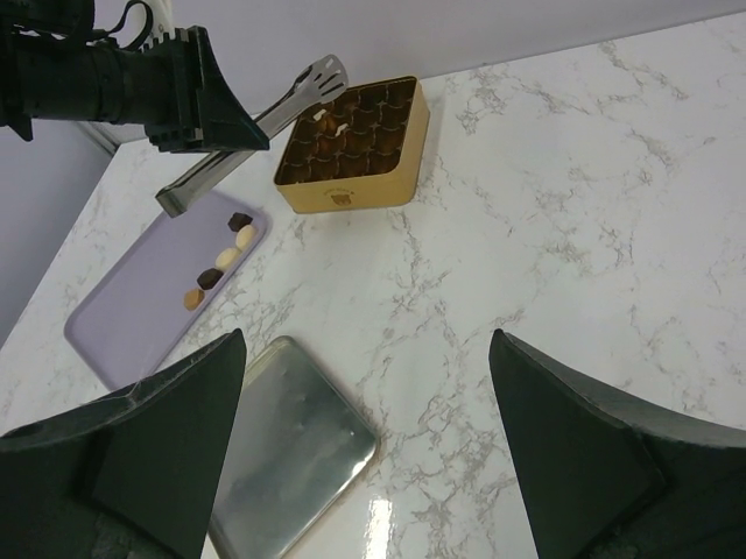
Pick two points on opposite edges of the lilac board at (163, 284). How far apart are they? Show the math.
Physical size ≈ 31.1 cm
Opposite edges: (90, 367), (237, 202)
Size in pixels = √((237 − 90)² + (367 − 202)²) = 221 px
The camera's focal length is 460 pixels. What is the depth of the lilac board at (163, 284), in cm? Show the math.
Depth = focal length × physical size ÷ size in pixels = 460 × 31.1 ÷ 221 = 64.7 cm
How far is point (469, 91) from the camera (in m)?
0.642
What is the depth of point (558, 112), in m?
0.563
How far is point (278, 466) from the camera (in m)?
0.455
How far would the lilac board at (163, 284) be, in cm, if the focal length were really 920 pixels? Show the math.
Depth = focal length × physical size ÷ size in pixels = 920 × 31.1 ÷ 221 = 129.5 cm
